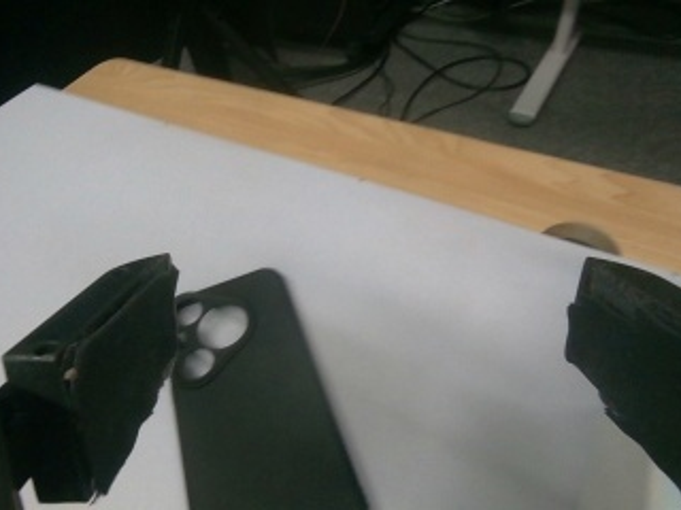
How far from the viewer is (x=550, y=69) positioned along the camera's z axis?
1.414 metres

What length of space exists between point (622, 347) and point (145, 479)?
22.6 cm

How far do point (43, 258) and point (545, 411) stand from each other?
0.337 metres

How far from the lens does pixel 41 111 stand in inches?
17.69

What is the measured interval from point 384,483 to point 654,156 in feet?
4.293

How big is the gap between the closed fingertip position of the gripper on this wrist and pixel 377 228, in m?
0.199

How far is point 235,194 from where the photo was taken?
1.131ft

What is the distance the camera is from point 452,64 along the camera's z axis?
5.063 feet

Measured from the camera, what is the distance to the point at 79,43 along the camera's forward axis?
1.168 metres

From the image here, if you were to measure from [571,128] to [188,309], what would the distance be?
131.4cm

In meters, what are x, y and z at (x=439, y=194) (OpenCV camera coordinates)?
(0.074, -0.046, 0.352)

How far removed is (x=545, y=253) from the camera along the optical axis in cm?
28.4

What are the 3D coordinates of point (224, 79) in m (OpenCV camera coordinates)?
(-0.388, -0.587, 1.528)

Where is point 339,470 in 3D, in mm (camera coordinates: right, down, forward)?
(-1, 98, 210)

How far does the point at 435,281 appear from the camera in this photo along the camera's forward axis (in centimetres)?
27.9

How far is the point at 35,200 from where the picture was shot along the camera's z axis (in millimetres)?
366

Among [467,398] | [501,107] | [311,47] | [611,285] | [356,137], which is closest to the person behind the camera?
[611,285]

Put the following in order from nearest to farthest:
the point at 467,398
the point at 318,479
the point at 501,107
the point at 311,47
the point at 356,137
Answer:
the point at 318,479
the point at 467,398
the point at 356,137
the point at 501,107
the point at 311,47

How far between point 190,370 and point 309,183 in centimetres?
16.1

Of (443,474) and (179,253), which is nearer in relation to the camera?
(443,474)

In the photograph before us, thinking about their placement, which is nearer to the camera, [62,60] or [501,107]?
[62,60]

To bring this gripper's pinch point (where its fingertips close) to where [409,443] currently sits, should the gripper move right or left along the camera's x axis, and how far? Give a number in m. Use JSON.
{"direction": "right", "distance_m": 0.028}

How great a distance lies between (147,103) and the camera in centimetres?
46.9

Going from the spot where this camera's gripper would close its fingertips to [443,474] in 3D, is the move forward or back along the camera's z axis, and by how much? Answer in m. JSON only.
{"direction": "forward", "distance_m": 0.101}

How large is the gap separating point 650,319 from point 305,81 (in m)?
1.602

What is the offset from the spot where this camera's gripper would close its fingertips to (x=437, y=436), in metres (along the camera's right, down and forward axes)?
(0.042, 0.081, 0.112)
